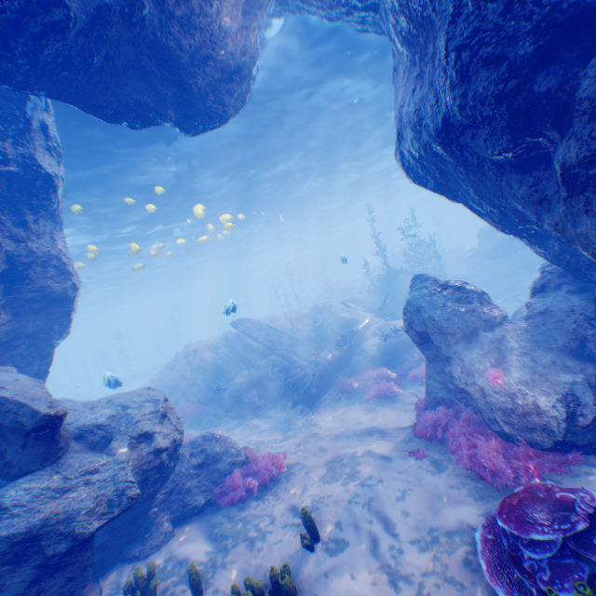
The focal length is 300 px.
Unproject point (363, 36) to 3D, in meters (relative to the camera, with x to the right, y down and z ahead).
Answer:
(2.57, -10.23, 11.67)

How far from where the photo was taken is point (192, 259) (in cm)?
3934

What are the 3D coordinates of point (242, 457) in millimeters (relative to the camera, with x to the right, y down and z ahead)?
(-1557, 4488, 8375)

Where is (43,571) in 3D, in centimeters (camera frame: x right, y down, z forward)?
(-382, 410, 447)

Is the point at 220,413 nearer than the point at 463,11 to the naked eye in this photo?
No

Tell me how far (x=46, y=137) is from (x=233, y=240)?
97.0 feet

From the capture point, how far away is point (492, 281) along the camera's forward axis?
2203cm

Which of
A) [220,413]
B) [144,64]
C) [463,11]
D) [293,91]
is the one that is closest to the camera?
[463,11]

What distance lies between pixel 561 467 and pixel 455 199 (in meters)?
6.06

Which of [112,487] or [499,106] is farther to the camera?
[112,487]

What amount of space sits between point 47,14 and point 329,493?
403 inches

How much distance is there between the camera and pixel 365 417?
10617mm

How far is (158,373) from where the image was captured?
1850 centimetres

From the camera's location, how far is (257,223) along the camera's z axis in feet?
111

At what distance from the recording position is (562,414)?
15.8ft

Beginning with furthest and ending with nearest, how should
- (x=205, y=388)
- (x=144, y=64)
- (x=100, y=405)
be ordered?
1. (x=205, y=388)
2. (x=100, y=405)
3. (x=144, y=64)

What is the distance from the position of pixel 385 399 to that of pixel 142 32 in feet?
41.0

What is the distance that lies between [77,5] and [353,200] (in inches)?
1493

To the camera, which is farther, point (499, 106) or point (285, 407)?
point (285, 407)

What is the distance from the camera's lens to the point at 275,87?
498 inches

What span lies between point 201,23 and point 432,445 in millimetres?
10416

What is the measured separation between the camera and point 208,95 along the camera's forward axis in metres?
7.42

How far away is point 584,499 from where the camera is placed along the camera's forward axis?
3.63m
